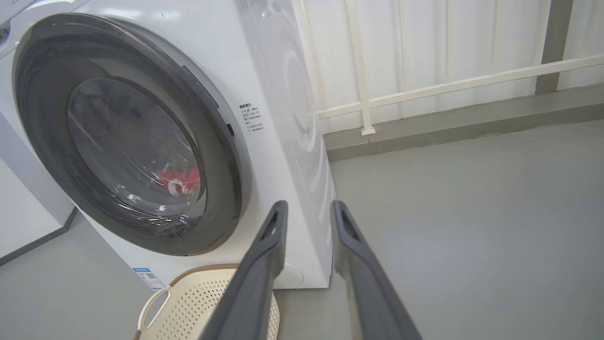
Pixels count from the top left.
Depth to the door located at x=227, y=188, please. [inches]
16.2 in or so.
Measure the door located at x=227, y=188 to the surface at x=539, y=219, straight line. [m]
It comes to 0.846 m.
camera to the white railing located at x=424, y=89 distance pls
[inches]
It's 46.7 in away.
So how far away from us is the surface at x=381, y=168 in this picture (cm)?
About 111.0 cm.
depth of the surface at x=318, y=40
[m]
It's about 1.172 m away.
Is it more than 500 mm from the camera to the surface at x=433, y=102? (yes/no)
Yes.
